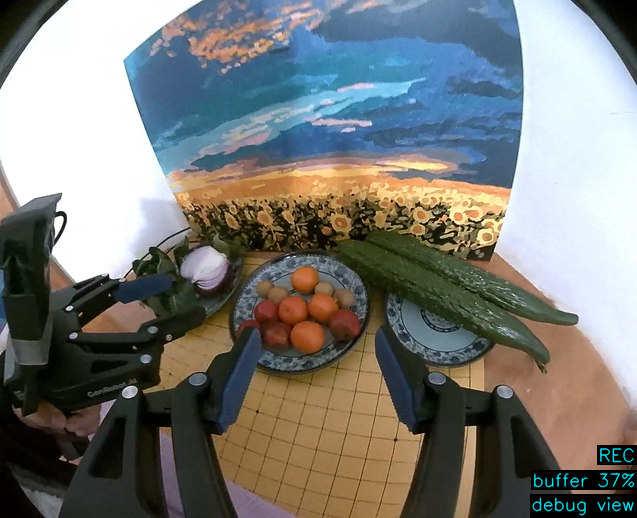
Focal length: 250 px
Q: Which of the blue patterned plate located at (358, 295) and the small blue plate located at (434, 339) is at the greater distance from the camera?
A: the blue patterned plate
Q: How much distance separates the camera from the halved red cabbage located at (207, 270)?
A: 309 millimetres
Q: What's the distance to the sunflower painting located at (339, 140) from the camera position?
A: 235 millimetres
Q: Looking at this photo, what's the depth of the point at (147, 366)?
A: 101 millimetres
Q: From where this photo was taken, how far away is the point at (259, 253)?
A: 390 millimetres
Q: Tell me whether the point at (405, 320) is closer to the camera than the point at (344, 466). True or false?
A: false
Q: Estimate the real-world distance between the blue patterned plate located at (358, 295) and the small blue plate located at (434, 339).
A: 99 millimetres
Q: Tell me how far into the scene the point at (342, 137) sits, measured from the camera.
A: 231 millimetres
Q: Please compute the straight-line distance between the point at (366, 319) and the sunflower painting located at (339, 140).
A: 192 millimetres
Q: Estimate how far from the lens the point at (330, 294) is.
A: 275 millimetres
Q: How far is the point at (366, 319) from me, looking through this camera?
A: 248 millimetres
